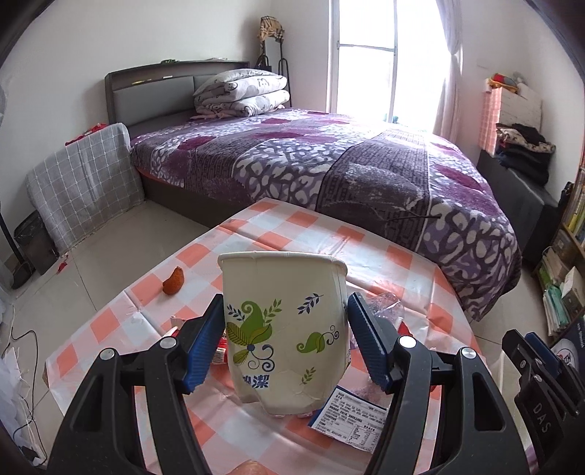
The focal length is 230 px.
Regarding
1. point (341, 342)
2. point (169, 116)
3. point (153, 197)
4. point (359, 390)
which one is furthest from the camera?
point (169, 116)

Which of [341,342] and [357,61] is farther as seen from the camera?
[357,61]

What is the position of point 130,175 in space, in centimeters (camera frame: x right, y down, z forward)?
(-90.4, -38.2, 102.2)

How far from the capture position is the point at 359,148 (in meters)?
0.66

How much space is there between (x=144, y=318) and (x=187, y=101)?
182.3 cm

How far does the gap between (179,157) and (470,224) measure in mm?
981

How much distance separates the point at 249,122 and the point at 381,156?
0.96m

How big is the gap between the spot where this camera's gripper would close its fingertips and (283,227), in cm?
35.0

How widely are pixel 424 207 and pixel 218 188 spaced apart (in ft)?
2.01

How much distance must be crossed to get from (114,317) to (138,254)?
24.62 inches

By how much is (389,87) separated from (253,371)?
2.67m

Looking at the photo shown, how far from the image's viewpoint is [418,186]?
18.80 inches

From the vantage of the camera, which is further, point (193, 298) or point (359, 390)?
point (193, 298)

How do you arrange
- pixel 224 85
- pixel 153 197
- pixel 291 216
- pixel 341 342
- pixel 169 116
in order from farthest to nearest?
pixel 169 116 → pixel 224 85 → pixel 153 197 → pixel 291 216 → pixel 341 342

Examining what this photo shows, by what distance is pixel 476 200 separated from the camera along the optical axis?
446 mm

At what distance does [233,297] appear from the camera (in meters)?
0.10

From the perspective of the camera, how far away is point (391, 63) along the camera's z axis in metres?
1.63

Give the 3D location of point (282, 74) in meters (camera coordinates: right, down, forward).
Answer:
(-0.076, -2.038, 2.186)

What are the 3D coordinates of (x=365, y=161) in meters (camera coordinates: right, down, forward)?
(0.217, -0.227, 0.579)

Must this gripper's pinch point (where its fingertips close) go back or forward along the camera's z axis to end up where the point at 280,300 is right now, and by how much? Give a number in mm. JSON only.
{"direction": "back", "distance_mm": 31}

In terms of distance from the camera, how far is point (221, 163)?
674 mm

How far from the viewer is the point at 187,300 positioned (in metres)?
0.33

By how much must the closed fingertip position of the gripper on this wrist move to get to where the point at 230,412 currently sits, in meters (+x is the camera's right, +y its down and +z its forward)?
(-0.068, 0.164, 0.071)

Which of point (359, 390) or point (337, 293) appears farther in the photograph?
point (359, 390)

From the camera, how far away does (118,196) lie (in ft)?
3.28

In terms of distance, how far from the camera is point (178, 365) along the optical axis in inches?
2.57

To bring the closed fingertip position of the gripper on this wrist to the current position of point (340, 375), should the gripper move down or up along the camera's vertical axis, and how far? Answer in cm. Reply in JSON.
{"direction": "down", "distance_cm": 3.5}
